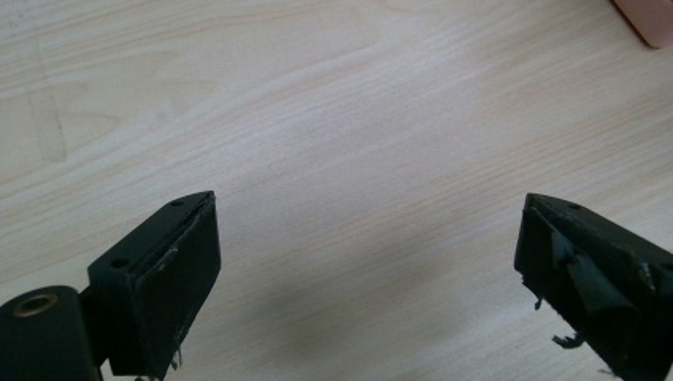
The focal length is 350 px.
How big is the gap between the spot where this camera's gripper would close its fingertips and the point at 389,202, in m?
0.021

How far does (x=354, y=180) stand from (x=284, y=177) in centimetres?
2.7

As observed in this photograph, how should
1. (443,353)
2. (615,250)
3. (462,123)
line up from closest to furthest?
(615,250) → (443,353) → (462,123)

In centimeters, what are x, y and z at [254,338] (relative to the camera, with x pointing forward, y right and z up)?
(11.8, -2.8, -5.1)

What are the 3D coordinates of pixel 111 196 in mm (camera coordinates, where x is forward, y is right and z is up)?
(131, -86, -2)

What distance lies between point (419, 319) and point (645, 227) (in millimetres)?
94

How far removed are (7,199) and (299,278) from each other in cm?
11.6

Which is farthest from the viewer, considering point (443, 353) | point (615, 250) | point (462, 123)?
point (462, 123)

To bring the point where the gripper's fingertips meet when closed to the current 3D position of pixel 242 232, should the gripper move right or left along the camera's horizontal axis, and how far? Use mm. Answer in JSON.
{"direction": "left", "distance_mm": 45}

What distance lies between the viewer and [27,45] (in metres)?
0.149

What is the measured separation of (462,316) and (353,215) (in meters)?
0.053

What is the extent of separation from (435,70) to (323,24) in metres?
0.054

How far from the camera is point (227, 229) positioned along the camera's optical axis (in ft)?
0.421

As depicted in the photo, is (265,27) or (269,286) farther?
(265,27)

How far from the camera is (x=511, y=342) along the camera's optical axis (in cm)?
11.9

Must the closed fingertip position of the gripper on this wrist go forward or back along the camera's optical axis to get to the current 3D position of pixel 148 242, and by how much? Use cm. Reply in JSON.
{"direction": "back", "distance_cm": 4.5}

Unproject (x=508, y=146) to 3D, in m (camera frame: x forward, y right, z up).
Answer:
(0.138, 0.069, 0.018)

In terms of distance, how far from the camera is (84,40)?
0.150 m

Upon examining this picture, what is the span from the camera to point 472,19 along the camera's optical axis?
0.505 ft

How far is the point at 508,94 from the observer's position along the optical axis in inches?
5.68

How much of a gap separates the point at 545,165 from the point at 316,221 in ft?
0.305

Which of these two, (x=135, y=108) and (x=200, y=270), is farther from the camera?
(x=135, y=108)

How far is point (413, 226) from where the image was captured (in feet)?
0.424

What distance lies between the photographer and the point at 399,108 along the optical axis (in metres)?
0.142

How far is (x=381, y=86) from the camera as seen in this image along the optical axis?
5.69 inches

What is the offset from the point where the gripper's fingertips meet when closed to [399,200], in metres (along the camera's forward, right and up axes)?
(0.018, 0.014, 0.004)
